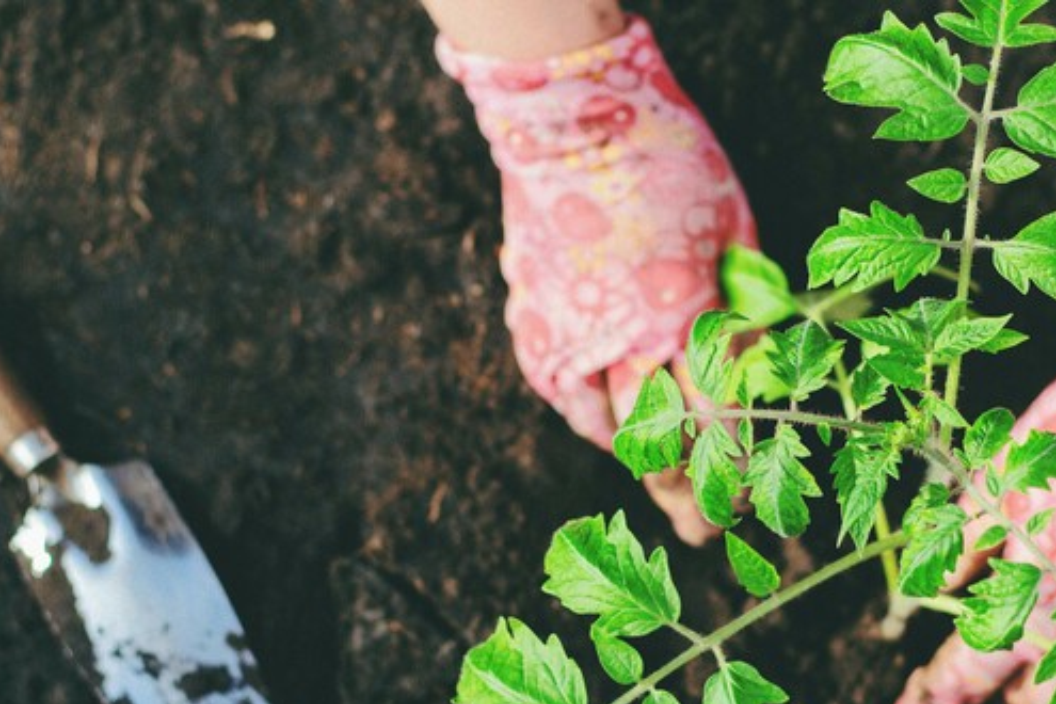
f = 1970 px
Seen from the camera, the metal trowel blade near (x=152, y=632) lies further off than the plant stem near (x=973, y=222) by about 274mm.
Looking at the spot at pixel (x=154, y=210) and the spot at pixel (x=1005, y=470), the camera sits closer to the spot at pixel (x=1005, y=470).
distance from the metal trowel blade near (x=152, y=632) to the plant stem near (x=973, y=222) is roughly 448mm
Judging by eye, the spot at pixel (x=312, y=109) is 918mm from the camera.
The range from the camera to the spot at pixel (x=252, y=555) is 886mm.
